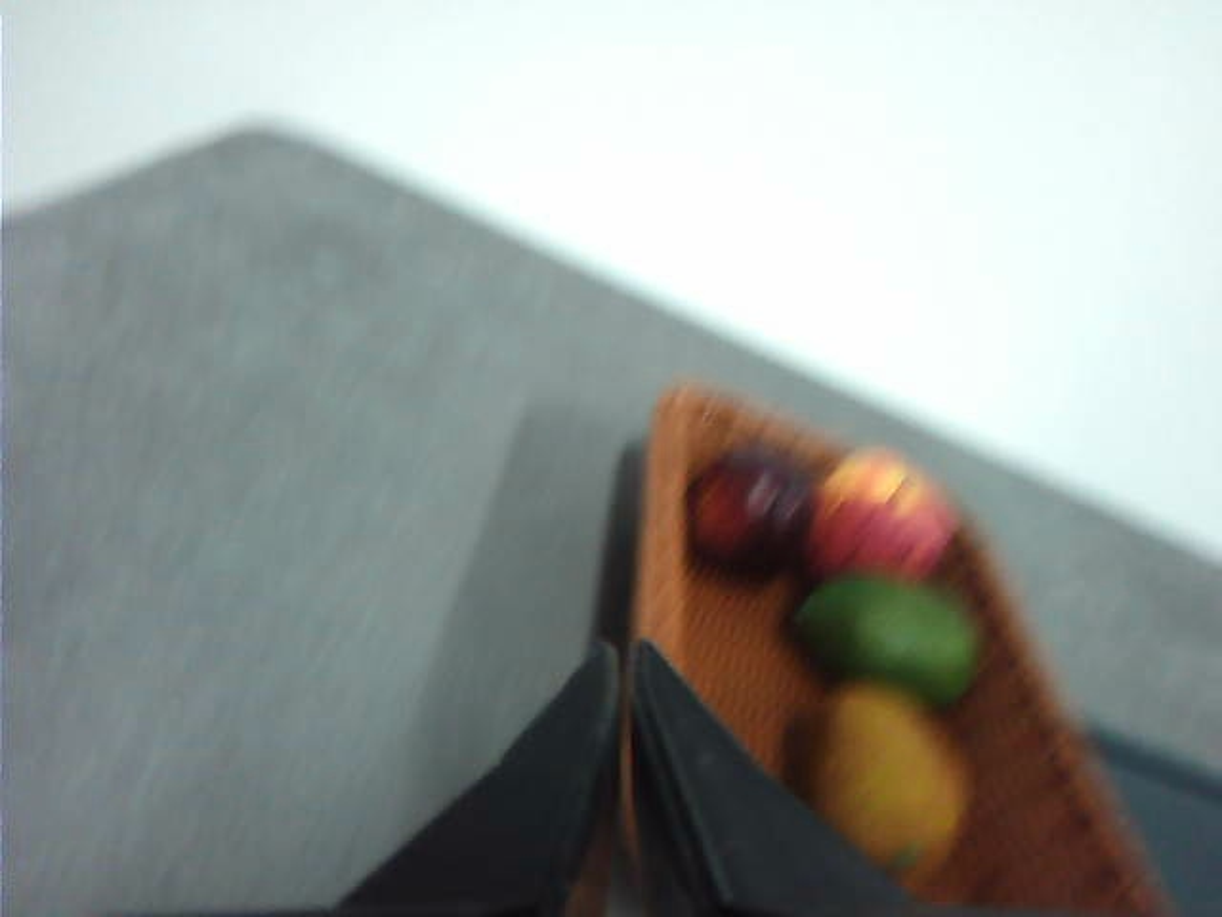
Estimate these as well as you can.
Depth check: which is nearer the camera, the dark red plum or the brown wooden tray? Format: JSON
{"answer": "brown wooden tray"}
